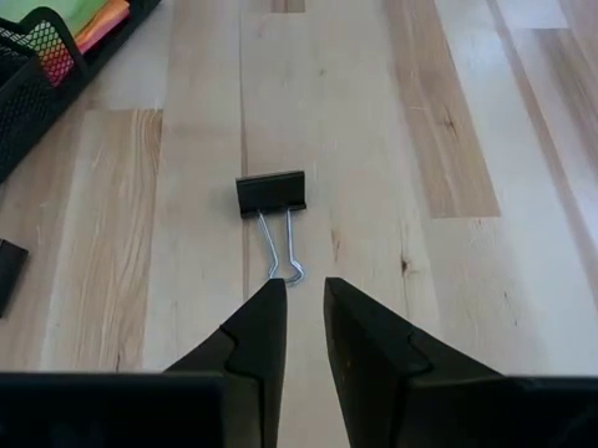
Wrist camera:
Question: The black binder clip at pixel [270, 193] is less than 120 millimetres from camera, true?
Answer: No.

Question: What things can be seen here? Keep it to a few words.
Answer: Binder clip, mesh basket with colorful items, dark object, wooden surface, gripper jaws

Question: Camera distance of the spot at [290, 349]? Reply in plain English.
Answer: It's roughly 177 millimetres from the lens.

Question: Tell me which of the spot at [33, 364] and the spot at [203, 360] is more distant from the lens. Reply in plain English.
Answer: I'd go with the spot at [33, 364].

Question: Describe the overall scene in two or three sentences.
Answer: A black binder clip with silver wire handles lies on a light wooden surface, just beyond the dark jaws of a gripper. In the upper left corner, a black mesh basket holds green and orange items. Part of another dark object shows at the left edge.

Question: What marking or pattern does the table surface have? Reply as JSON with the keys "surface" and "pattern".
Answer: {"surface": "wooden table", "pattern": "planks with wood grain and small dark knots"}

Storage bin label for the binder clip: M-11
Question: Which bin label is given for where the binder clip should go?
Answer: The binder clip should go in the bin labeled M-11.

